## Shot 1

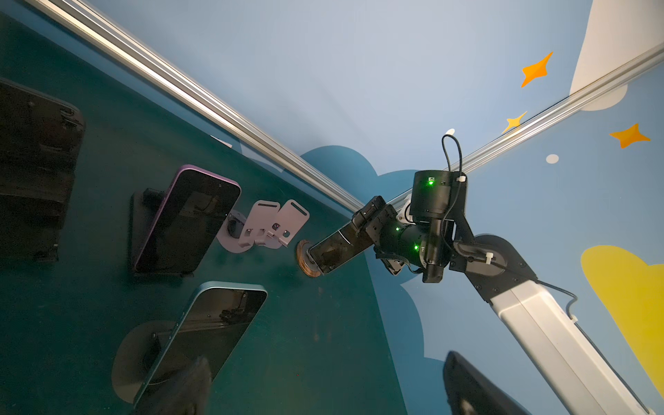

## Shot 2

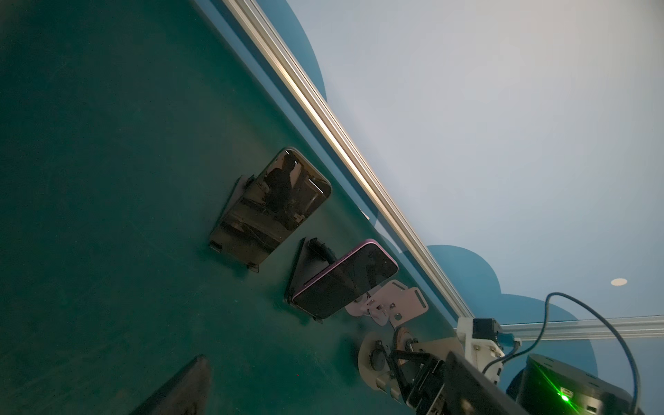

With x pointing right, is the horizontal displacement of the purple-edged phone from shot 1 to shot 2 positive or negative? Positive.
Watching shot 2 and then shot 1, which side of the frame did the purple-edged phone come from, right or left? Right.
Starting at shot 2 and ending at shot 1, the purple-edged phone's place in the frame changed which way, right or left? Left.
